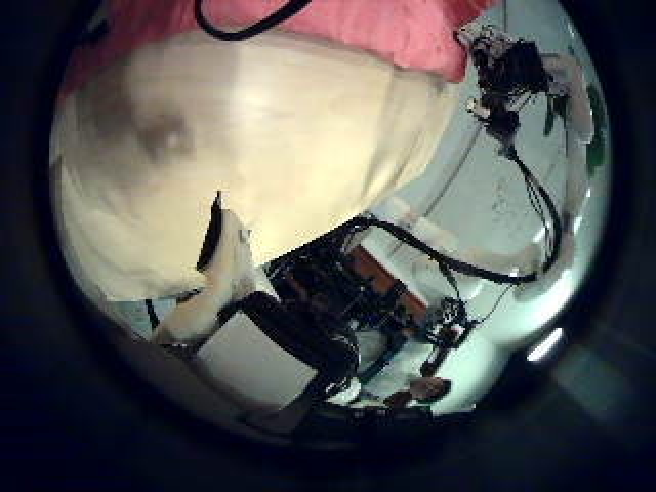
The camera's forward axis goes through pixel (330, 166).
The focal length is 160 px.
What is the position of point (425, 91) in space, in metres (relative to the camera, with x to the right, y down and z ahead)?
(0.190, -0.150, 0.261)

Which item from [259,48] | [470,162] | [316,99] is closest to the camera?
[259,48]

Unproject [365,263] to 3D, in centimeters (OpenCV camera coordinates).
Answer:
(38.0, 104.4, 147.2)

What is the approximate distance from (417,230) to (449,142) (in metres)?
0.852

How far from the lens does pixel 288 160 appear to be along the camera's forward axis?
143 millimetres

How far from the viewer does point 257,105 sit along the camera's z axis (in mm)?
97

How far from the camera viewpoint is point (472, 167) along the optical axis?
823mm

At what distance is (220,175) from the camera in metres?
0.104

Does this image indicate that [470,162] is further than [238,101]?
Yes

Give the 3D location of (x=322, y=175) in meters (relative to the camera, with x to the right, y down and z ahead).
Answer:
(-0.009, 0.011, 0.190)

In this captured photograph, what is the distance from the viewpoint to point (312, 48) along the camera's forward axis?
98mm

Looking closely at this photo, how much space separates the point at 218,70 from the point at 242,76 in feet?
0.053

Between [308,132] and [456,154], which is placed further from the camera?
[456,154]

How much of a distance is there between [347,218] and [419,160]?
0.357m

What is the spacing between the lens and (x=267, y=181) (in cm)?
13.9

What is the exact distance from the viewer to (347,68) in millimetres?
127

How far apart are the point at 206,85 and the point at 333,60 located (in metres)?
0.097

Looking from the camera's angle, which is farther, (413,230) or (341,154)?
(413,230)

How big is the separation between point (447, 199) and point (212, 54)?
1.380 metres

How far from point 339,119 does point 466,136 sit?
3.704 ft

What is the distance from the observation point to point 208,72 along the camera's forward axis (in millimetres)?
65

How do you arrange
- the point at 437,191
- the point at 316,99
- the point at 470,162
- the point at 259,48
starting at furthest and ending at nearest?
the point at 437,191 → the point at 470,162 → the point at 316,99 → the point at 259,48

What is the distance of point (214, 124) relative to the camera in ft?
0.274
